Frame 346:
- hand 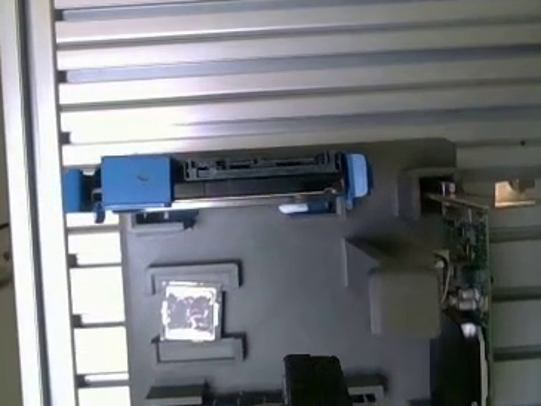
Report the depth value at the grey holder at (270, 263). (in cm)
37.2 cm.
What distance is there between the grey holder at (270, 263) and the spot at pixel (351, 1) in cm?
17.5 cm.
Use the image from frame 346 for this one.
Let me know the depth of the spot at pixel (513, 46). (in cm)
37.6 cm.
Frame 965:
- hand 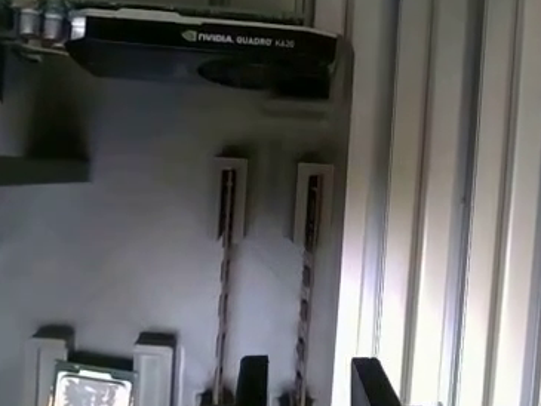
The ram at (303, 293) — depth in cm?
26.7 cm.
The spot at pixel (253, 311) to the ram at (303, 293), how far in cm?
2.4 cm.
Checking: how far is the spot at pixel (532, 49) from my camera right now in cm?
26.8 cm.
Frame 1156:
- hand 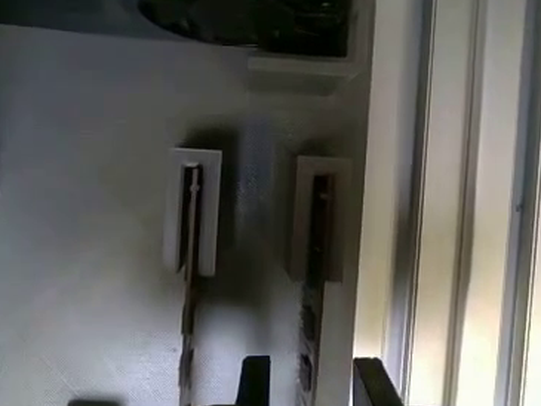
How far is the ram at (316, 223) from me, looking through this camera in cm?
18.4 cm.
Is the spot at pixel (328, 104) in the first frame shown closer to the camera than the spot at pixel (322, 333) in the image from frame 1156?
No.
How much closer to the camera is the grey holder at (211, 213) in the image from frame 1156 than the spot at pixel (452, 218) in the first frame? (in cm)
14.4 cm.
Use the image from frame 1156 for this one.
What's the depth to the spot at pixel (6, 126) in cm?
17.7 cm.
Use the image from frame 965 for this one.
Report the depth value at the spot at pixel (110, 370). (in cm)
25.9 cm.
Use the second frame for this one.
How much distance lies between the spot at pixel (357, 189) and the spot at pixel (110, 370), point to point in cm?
13.8 cm.
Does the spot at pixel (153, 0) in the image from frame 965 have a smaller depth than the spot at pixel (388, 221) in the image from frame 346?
Yes.
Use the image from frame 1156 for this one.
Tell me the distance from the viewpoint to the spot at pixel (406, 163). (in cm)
19.0 cm.
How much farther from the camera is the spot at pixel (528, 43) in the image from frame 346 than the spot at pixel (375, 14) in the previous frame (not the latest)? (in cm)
11.1 cm.
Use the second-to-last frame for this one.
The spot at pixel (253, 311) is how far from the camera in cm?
26.7 cm.
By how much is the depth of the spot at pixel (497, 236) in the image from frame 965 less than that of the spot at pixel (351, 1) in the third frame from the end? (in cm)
10.1 cm.
